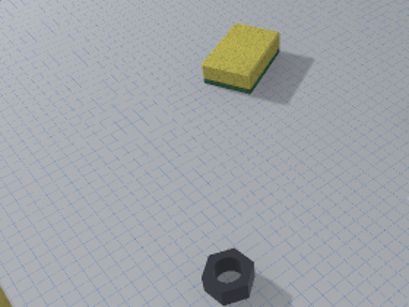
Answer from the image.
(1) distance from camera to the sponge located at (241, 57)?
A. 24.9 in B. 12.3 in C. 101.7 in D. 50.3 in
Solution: A
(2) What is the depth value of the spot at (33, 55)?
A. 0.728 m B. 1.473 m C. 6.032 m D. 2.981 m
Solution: A
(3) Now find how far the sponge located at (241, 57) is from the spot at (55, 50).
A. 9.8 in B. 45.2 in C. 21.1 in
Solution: A
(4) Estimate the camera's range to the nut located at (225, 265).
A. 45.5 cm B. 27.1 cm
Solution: A
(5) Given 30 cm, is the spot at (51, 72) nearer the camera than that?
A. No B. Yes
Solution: A
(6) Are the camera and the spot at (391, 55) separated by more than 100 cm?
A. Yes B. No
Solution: B
